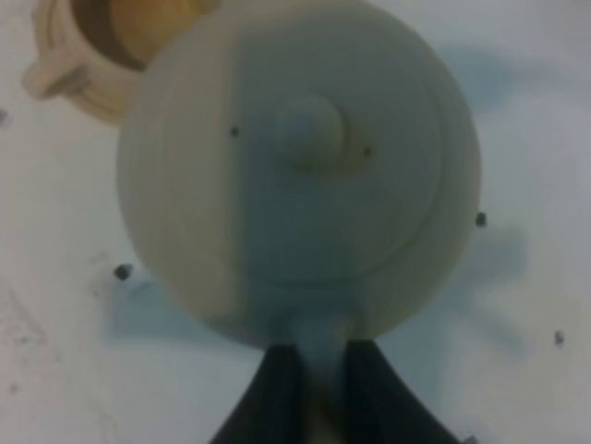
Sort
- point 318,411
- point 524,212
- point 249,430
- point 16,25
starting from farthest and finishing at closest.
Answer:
point 524,212
point 16,25
point 318,411
point 249,430

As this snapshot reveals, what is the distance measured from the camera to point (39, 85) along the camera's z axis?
7.13 inches

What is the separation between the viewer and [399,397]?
0.092m

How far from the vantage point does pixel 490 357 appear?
275 millimetres

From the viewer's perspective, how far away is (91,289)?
0.211m

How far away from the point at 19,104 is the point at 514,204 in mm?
227

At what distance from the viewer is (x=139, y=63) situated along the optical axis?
0.195 meters

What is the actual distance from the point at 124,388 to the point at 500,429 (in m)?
0.181

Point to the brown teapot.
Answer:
[295, 166]

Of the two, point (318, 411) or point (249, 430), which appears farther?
point (318, 411)

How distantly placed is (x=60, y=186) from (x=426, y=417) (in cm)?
16.7

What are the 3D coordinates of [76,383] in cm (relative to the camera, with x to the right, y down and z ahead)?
(-8.1, 5.9, 20.8)

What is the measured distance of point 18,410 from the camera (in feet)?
0.661

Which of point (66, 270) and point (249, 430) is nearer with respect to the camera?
point (249, 430)

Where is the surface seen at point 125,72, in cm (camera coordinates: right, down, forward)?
(-5.2, -4.7, 17.5)

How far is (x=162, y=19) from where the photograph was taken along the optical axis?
20.9 centimetres

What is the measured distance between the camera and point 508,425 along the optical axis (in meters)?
0.278
